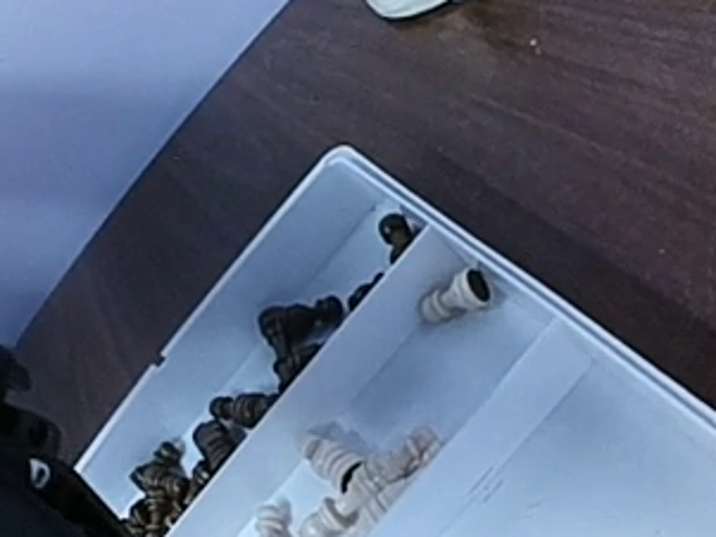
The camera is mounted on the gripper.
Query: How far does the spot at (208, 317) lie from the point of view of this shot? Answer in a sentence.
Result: The depth of the spot at (208, 317) is 38.4 centimetres.
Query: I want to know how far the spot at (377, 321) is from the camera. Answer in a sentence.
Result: Along the camera's viewing axis, the spot at (377, 321) is 32.8 centimetres out.
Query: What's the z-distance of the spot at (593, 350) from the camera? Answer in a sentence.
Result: Looking through the camera, the spot at (593, 350) is about 25.9 centimetres away.
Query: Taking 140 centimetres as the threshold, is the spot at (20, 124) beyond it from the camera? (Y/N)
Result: N
